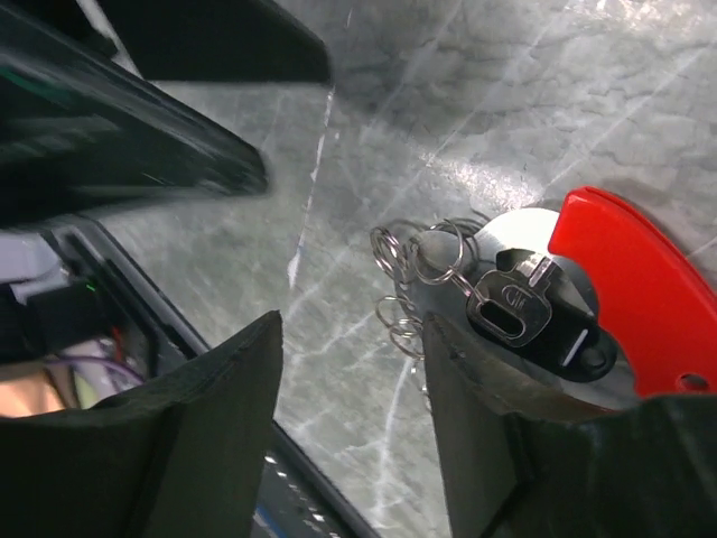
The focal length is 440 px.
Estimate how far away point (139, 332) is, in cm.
39.5
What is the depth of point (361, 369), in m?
0.221
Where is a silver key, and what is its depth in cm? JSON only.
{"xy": [509, 305], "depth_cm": 14.4}
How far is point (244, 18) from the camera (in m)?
0.134
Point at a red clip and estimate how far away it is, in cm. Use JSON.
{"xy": [658, 307], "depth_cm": 11.4}
